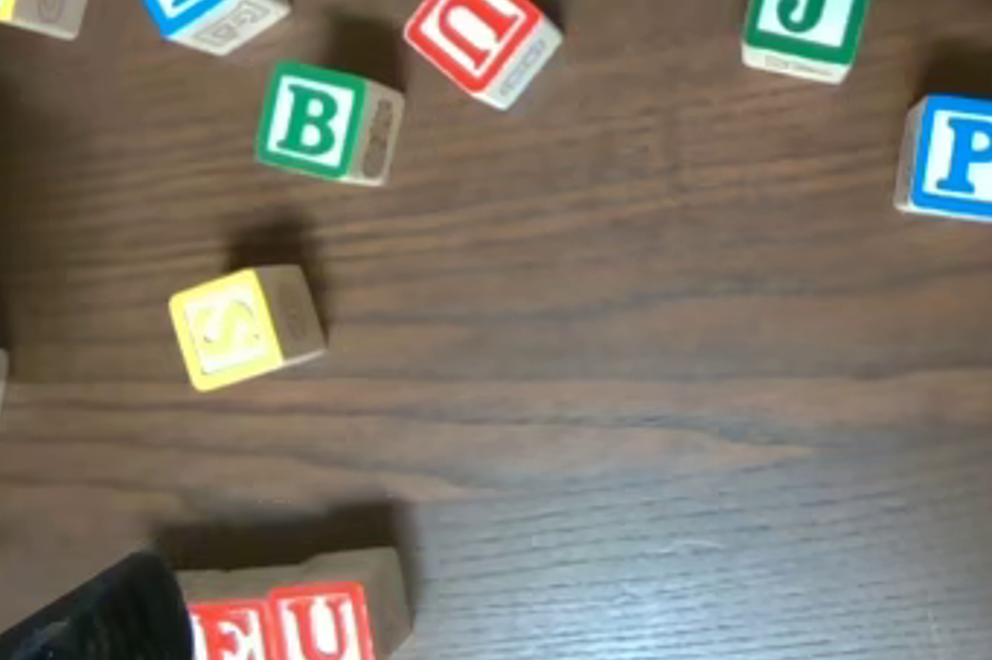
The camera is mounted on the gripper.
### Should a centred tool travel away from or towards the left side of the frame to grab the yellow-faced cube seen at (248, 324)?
towards

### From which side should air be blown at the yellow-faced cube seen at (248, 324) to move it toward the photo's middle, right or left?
left

